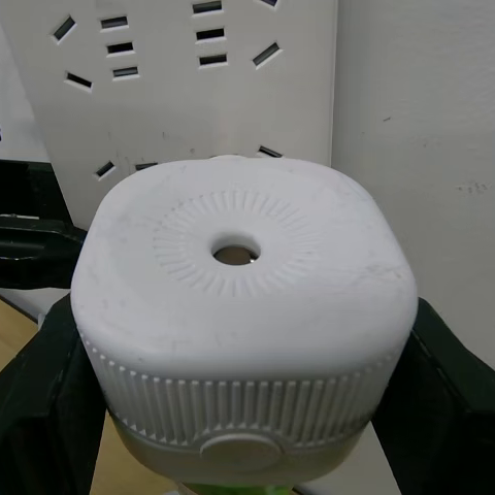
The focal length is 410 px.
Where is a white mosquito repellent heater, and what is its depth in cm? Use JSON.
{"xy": [243, 293], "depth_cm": 6.3}
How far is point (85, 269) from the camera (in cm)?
6.9
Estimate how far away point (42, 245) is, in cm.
12.3
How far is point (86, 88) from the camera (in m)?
0.105
